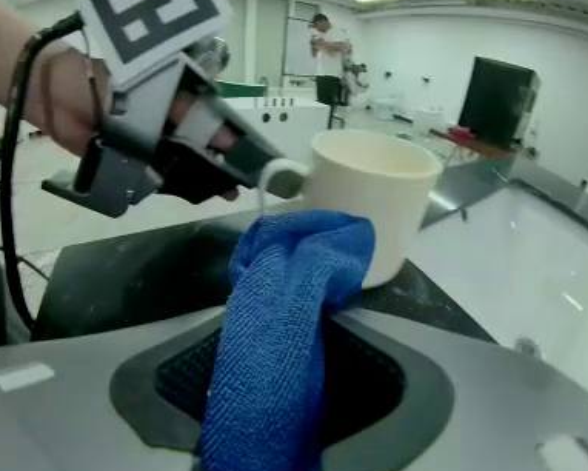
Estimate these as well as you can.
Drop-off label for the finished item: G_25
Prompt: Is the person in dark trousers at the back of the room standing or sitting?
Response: Standing up

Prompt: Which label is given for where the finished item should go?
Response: G_25

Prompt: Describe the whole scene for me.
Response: A blue cloth is held up against a cream mug, while a hand-held gripper with a black-and-white marker reaches in from the left to the mug's handle. Below the mug is a dark surface, with a white glossy area to the right. Behind is a bright room with white walls, a tall dark box-like object and a person standing.

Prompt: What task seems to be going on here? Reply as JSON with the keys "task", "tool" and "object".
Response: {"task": "wiping or drying a mug", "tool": "blue cloth", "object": "cream mug"}

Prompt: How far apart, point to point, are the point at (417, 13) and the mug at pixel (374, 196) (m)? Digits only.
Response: 5.891

